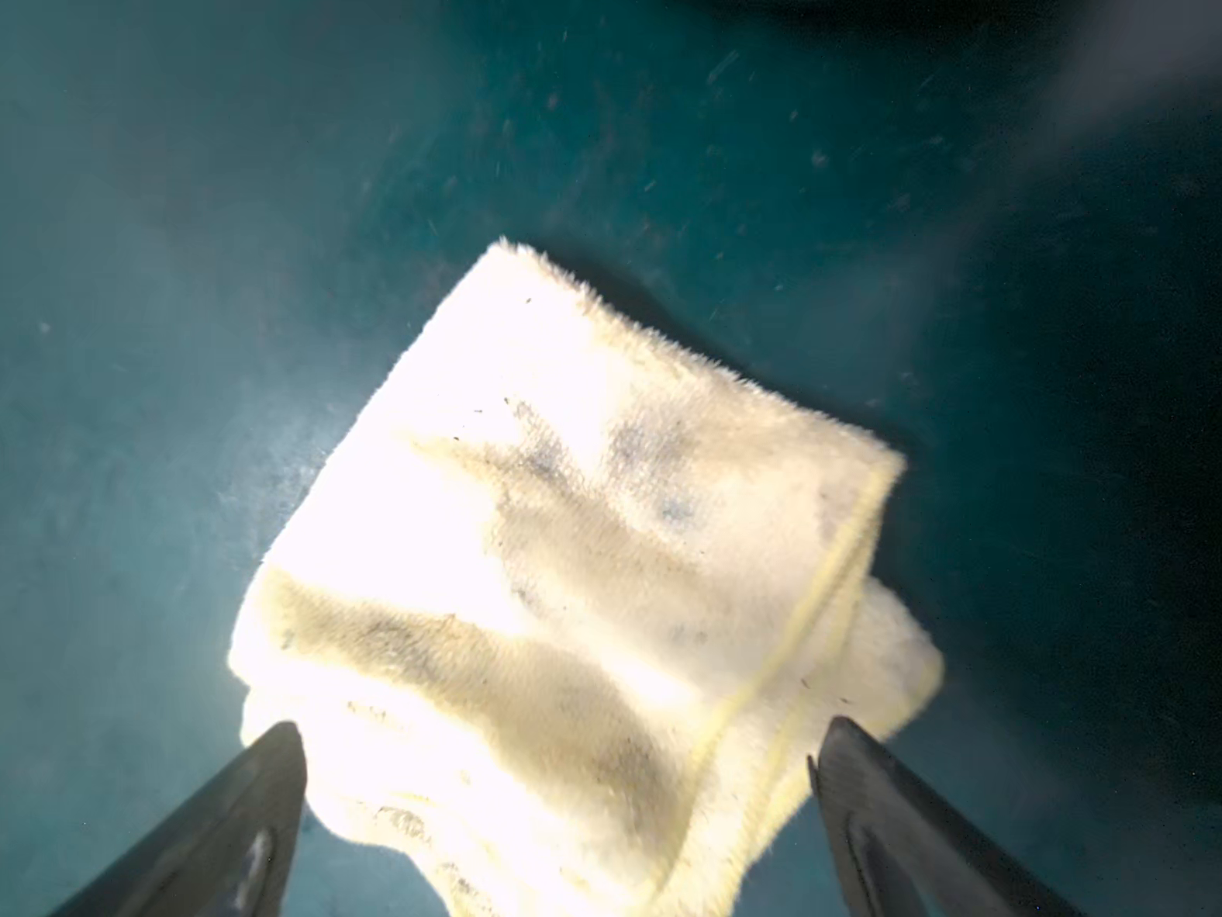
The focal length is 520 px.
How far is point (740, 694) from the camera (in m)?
0.140
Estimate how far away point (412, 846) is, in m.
0.158
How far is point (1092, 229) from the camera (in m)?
0.144
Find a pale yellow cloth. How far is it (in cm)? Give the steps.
Pixel: (566, 564)
Edge pixels: (417, 866), (768, 390)
Apparent span = sqrt((768 - 417)^2 + (866 - 390)^2) = 591 px
Real span ≈ 16.9 cm
Depth = focal length * real span / apparent span = 520 * 16.9 / 591 = 14.9 cm
